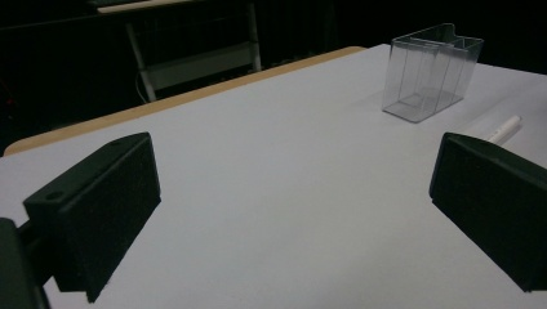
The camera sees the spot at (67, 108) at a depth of 67.6 inches.
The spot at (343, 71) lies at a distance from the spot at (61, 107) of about 72.2 inches.
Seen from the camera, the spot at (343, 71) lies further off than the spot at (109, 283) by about 14.2 inches.
